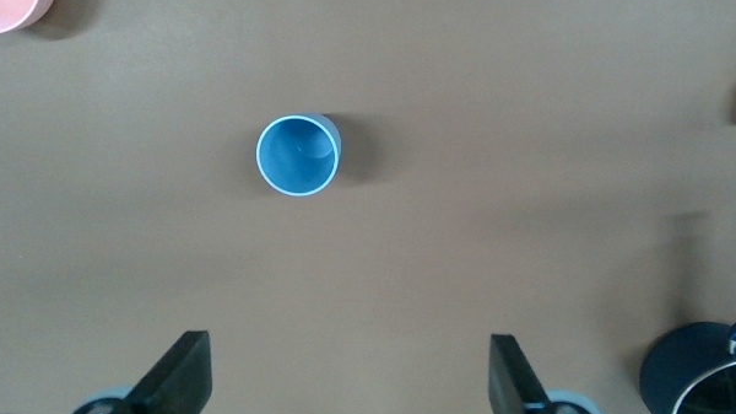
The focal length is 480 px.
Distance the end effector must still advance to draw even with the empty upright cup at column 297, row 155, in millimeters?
397 mm more.
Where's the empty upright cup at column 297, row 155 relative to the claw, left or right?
Left for the empty upright cup at column 297, row 155.
